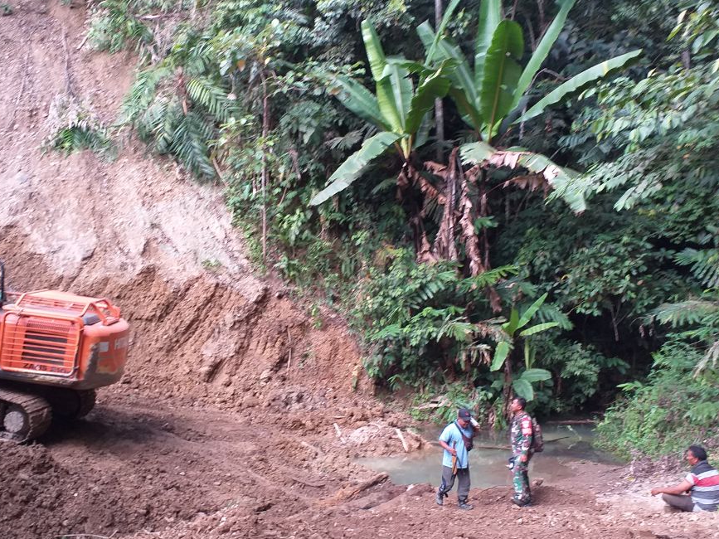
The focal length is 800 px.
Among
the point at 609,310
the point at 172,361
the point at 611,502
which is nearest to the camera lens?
the point at 611,502

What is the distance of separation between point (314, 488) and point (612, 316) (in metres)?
6.83

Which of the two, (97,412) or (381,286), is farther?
(381,286)

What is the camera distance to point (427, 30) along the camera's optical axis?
41.8 ft

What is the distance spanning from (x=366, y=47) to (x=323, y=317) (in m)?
4.28

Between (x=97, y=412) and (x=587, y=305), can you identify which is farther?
(x=587, y=305)

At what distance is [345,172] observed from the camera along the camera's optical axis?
1199 centimetres

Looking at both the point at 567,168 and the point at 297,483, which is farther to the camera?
the point at 567,168

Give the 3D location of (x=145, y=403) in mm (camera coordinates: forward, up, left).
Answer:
(11155, -1900, 3032)

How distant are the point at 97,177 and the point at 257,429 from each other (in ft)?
18.6

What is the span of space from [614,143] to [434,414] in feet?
17.0

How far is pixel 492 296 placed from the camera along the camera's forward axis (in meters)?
12.4

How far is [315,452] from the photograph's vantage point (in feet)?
33.7

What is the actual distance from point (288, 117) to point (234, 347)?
3855mm

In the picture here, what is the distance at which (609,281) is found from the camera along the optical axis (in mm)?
12686

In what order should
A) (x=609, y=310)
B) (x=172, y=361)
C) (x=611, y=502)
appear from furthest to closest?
1. (x=609, y=310)
2. (x=172, y=361)
3. (x=611, y=502)

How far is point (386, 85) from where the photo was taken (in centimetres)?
1235

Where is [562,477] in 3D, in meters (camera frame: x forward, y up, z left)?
(10.16, -2.57, -2.50)

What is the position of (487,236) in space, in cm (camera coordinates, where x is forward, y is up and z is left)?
(1358, 55, -211)

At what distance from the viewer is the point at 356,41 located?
13632 mm

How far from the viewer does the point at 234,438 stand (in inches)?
401

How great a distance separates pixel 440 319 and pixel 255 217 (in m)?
3.59

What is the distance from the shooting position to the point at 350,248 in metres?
13.4
